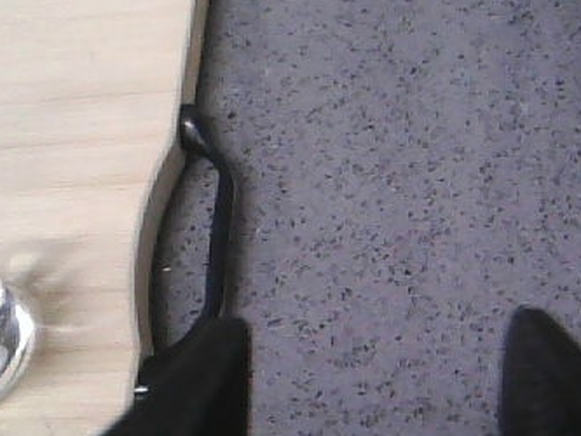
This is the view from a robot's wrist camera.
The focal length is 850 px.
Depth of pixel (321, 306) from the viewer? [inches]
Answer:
~11.2 in
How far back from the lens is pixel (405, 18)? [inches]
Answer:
~13.4 in
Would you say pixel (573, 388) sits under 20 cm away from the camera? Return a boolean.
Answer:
true
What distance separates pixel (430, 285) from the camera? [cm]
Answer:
~28.1 cm
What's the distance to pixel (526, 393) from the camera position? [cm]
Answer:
~10.3 cm
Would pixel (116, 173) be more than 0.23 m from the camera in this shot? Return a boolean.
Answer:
true
